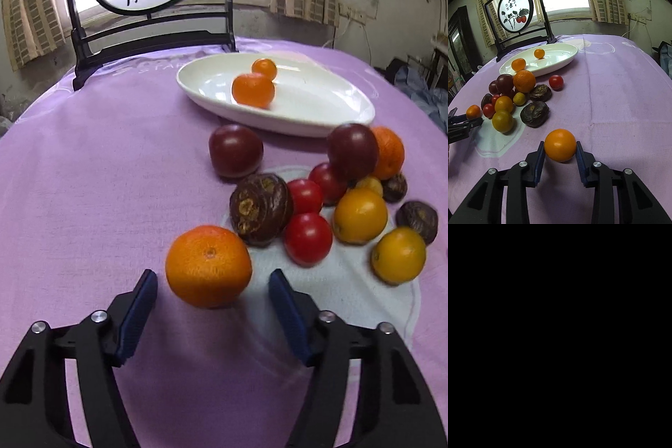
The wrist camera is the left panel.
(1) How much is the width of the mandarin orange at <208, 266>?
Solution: 4.2 cm.
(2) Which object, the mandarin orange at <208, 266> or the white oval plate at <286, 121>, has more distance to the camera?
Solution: The white oval plate.
